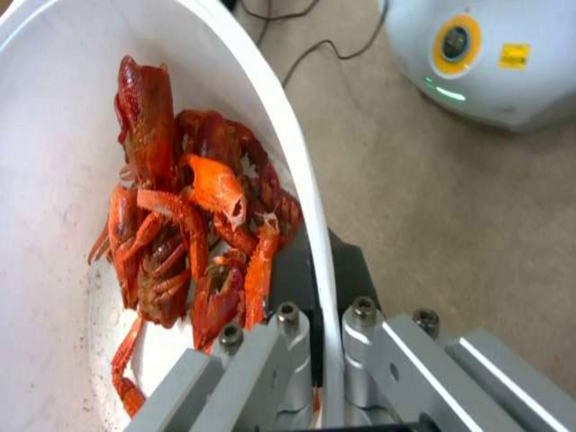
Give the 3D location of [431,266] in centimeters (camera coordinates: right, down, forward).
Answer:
(40.2, 10.6, 82.6)

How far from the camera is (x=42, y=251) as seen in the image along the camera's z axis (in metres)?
0.179

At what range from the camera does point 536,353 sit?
0.686 metres

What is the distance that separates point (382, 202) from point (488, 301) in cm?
34.1

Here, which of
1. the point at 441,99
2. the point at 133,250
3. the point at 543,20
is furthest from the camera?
the point at 441,99

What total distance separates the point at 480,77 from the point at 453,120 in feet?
0.796

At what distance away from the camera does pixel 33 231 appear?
0.576ft

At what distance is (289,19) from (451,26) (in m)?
0.733

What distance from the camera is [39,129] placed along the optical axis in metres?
0.166

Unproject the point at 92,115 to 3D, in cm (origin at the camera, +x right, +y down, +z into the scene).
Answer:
(-12.0, -4.6, 17.7)

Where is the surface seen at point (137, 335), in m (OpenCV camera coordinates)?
(-0.100, 0.059, 0.192)

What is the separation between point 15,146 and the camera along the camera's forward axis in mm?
163

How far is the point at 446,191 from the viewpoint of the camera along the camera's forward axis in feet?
2.639

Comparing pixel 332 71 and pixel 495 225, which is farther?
pixel 332 71

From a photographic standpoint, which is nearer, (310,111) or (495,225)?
(495,225)

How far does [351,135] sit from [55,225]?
913 mm

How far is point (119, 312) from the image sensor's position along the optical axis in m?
0.194

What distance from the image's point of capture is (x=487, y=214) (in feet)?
2.421

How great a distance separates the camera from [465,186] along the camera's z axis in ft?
2.535

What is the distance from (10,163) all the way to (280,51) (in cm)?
114.1

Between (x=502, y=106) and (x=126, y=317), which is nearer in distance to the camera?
(x=126, y=317)

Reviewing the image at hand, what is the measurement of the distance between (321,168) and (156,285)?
930 mm

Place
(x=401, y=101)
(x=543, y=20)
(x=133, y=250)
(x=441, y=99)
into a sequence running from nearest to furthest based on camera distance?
(x=133, y=250), (x=543, y=20), (x=441, y=99), (x=401, y=101)
